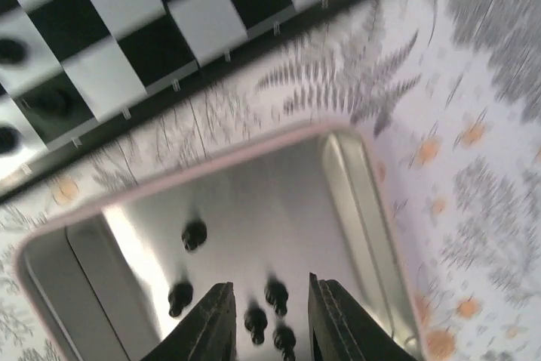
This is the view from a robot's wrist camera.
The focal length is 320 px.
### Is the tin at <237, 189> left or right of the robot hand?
left

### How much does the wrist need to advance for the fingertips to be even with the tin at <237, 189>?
11.4cm

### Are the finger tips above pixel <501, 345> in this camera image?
yes

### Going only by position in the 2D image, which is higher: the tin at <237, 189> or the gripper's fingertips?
the tin at <237, 189>

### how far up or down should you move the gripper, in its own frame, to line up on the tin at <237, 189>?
2.1cm down

